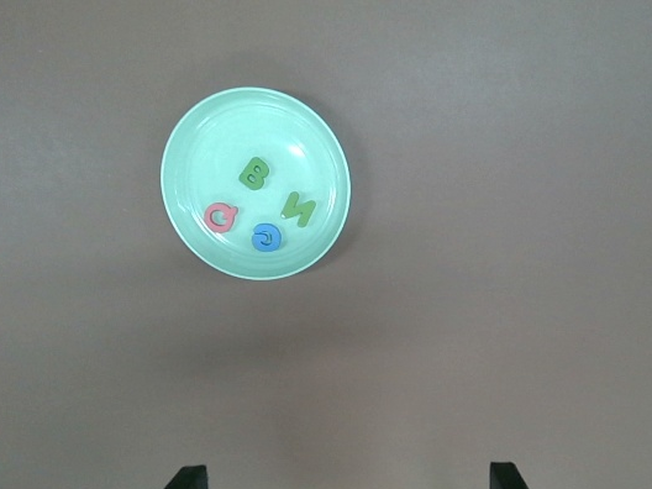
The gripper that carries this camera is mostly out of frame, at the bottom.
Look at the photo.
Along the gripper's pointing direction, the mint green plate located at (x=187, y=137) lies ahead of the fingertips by 0.36m.
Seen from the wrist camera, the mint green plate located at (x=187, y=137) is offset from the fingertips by 0.19m to the left.
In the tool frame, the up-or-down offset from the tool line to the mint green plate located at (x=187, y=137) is 0.19m up.
